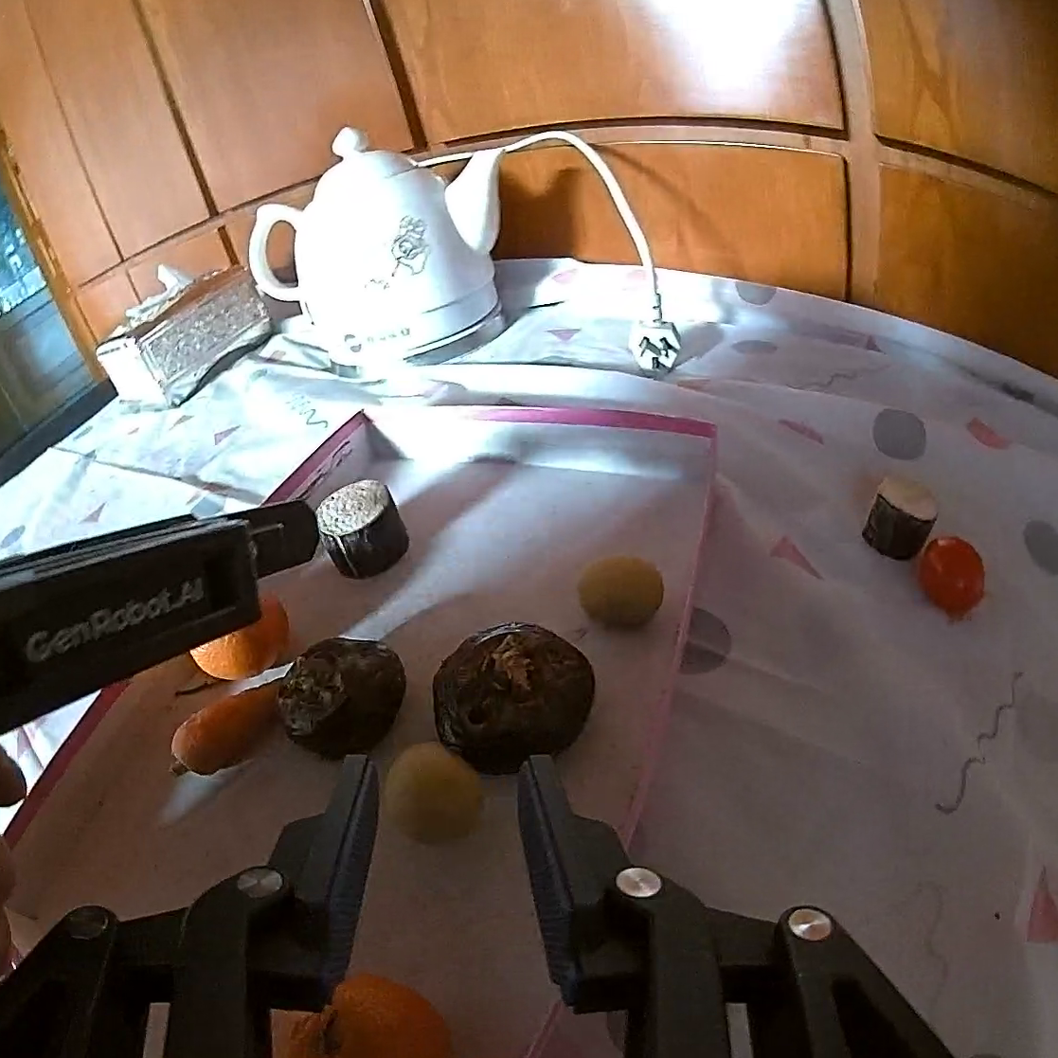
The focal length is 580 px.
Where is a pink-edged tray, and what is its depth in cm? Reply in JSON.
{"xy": [692, 560], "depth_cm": 20.9}
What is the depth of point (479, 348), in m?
0.41
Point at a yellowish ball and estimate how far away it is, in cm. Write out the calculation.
Position in the image: (618, 590)
Edge pixels: (578, 593), (664, 593)
Apparent size = 664 - 578 = 86 px
Actual size ≈ 2.9 cm
Depth = focal length × actual size / apparent size = 580 × 2.9 / 86 = 19.6 cm
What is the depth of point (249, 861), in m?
0.17
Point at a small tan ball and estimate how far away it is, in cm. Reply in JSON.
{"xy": [434, 794], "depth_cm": 15.3}
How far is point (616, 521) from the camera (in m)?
0.23
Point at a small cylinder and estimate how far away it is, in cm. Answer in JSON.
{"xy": [901, 514], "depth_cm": 18.0}
